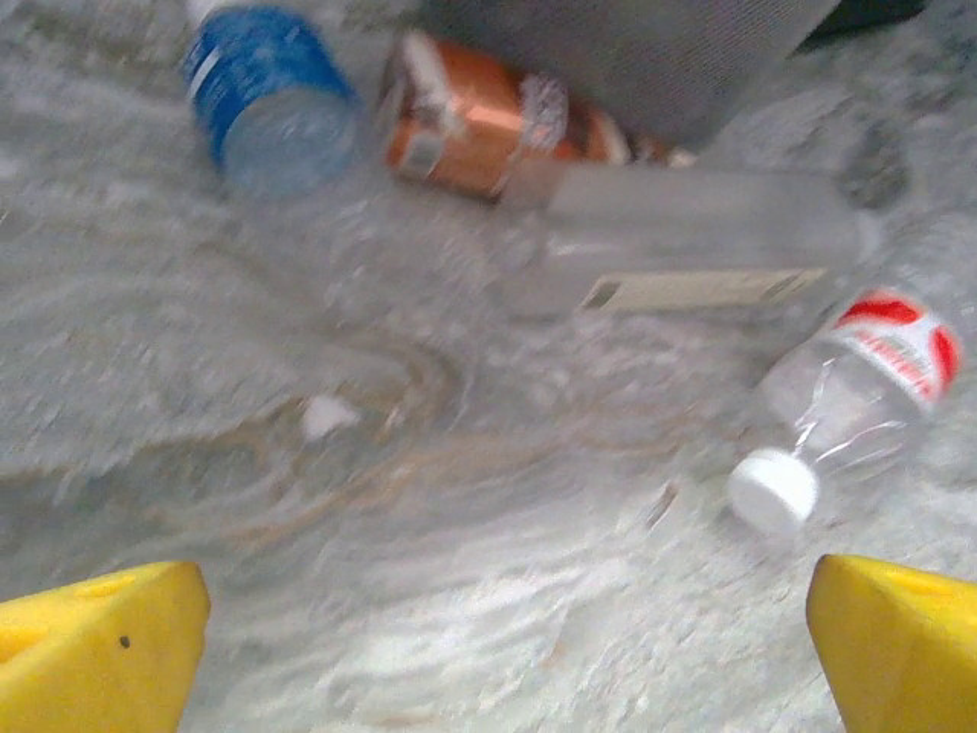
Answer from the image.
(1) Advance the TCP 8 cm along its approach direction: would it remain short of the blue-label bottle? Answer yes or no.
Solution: Yes
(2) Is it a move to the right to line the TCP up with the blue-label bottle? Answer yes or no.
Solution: No
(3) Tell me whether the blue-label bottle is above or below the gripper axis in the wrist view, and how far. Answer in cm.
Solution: Up 6.8 cm
